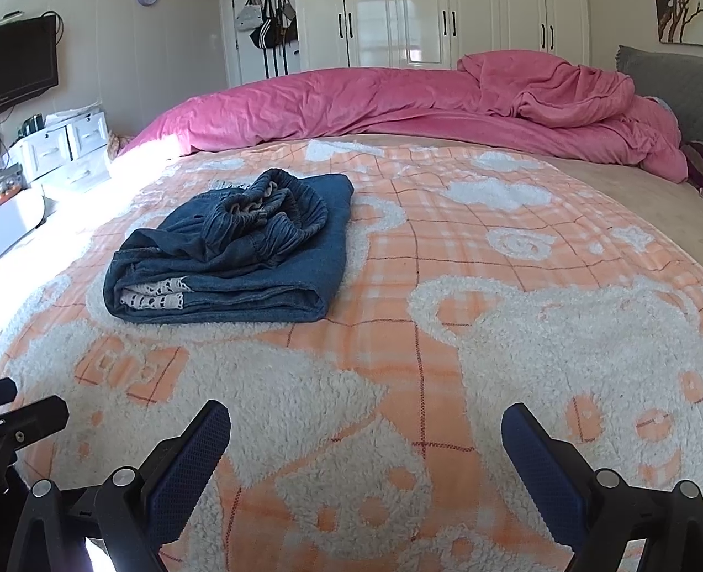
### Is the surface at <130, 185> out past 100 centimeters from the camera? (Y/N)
N

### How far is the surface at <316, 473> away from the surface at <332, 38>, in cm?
291.1 centimeters

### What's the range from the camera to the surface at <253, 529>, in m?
0.110 meters

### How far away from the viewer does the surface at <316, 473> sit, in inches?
5.0 inches

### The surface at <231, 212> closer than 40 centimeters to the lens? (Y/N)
Y

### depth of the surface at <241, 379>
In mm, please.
173 millimeters

